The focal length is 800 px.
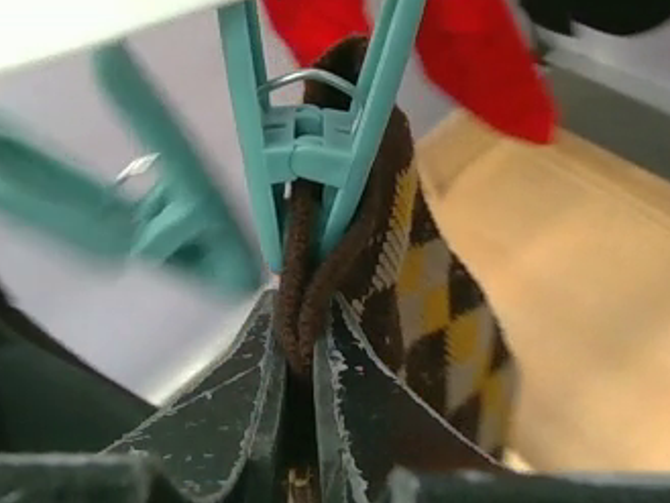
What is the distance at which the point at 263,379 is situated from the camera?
3.93 inches

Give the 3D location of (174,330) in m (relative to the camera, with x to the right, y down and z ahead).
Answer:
(-0.155, 0.076, 0.775)

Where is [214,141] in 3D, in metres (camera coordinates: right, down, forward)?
(-0.107, -0.098, 0.705)

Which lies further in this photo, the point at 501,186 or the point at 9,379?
the point at 501,186

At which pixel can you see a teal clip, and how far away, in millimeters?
[322,123], 123 millimeters

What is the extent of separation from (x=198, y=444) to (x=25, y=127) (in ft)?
1.92

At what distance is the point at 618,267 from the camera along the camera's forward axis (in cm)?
60.0

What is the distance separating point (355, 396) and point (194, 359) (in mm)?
667

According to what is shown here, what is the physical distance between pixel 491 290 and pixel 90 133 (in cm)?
34.4

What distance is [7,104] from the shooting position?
23.40 inches

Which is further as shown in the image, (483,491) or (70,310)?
(70,310)

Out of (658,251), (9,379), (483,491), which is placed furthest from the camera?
(658,251)

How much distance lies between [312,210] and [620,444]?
0.46 m

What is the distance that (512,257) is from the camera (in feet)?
2.11

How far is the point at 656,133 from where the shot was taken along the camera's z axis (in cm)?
67.0

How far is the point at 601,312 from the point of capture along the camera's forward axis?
0.58m

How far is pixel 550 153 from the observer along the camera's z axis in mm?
688

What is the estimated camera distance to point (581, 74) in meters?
0.75
